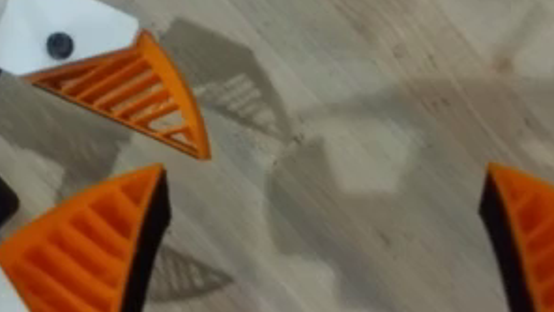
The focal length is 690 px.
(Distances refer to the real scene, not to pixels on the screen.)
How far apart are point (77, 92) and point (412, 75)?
214mm

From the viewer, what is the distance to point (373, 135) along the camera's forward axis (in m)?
0.43

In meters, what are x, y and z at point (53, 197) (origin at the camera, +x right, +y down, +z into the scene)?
(-0.150, 0.028, 0.467)

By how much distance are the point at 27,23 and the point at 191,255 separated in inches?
8.66

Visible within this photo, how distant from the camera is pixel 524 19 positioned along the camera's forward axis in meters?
0.41

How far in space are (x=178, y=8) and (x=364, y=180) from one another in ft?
0.53

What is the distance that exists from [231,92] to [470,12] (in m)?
0.16

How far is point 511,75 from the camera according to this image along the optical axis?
40.9 centimetres

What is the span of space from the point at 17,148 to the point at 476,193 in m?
0.30

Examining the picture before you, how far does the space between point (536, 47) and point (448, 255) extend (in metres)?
0.14

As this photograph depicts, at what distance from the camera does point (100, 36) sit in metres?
0.27

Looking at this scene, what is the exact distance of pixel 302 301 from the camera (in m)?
0.45

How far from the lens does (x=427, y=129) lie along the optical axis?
0.42 m

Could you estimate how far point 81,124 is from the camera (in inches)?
18.05

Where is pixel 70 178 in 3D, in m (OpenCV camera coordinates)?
(-0.137, 0.015, 0.464)

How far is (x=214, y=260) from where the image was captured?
452 mm

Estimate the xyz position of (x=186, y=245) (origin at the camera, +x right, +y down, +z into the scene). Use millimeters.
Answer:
(-59, 59, 454)

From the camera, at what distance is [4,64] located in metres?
0.27
